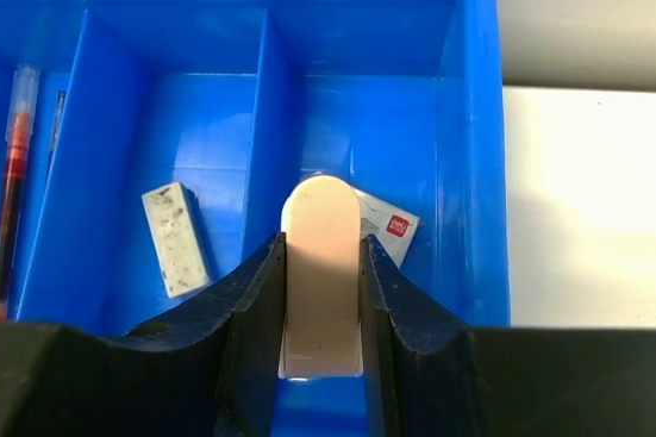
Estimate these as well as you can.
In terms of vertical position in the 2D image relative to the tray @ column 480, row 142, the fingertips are further down.
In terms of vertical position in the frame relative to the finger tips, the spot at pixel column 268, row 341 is further down.
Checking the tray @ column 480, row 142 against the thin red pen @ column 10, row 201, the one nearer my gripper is the tray.
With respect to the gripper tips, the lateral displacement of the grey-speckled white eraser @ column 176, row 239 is 0.074 meters left.
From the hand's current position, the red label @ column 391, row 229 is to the right.
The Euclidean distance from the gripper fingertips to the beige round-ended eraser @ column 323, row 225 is 0.020 meters.
